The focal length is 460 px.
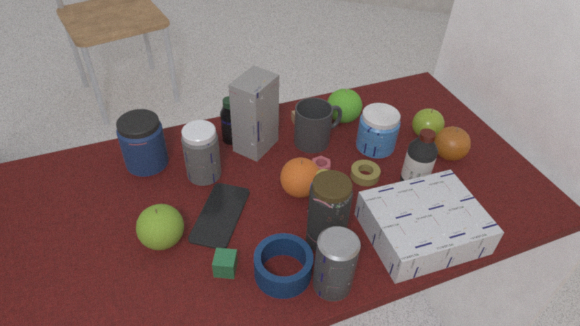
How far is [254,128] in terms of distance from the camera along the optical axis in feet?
3.108

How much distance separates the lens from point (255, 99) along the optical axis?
35.27 inches

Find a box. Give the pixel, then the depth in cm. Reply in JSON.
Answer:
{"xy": [254, 112], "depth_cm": 91.8}

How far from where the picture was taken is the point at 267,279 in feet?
2.429

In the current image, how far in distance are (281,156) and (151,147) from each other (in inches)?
10.89

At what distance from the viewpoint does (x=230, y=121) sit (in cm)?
100.0

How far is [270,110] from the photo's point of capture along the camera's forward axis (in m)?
0.969

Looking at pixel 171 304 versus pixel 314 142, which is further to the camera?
pixel 314 142

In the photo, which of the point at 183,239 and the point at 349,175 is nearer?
the point at 183,239

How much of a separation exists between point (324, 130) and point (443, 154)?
0.263 metres

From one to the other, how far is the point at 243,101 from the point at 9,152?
5.748 feet

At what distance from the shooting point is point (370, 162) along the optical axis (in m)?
0.989

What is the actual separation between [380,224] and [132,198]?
487 mm

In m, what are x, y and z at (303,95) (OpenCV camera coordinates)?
(0.078, -0.377, 2.581)

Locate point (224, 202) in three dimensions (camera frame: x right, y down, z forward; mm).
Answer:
(-129, 77, 909)

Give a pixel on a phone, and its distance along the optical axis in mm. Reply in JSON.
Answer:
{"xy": [219, 216], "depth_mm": 882}

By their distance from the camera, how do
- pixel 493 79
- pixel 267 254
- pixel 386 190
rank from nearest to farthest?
pixel 267 254 → pixel 386 190 → pixel 493 79

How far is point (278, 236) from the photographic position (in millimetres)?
802

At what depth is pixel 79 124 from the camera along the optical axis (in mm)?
2336

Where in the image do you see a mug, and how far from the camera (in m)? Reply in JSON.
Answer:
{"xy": [314, 129], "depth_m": 0.988}
